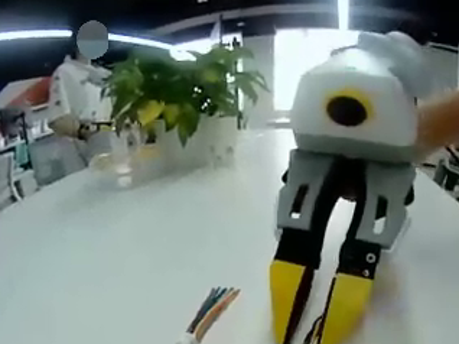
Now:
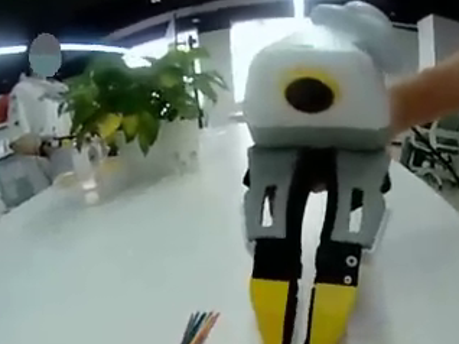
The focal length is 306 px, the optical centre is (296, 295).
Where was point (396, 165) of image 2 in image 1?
[422, 181]
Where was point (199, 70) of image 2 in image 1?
[242, 69]
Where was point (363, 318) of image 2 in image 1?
[381, 307]
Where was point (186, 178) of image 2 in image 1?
[220, 172]
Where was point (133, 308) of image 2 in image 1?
[156, 278]
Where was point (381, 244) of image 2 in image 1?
[400, 247]
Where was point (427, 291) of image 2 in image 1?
[447, 291]
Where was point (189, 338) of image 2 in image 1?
[207, 308]
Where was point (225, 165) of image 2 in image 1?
[260, 164]
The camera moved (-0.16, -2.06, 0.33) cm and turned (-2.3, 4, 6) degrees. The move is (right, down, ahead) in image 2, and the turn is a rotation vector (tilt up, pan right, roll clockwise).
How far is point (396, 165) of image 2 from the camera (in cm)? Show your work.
Match in image 1: (422, 181)
Lens distortion: too large to triangulate
Depth ≈ 57.8 cm
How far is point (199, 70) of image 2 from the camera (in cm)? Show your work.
Match in image 1: (242, 69)
Lens distortion: too large to triangulate
Depth ≈ 49.8 cm
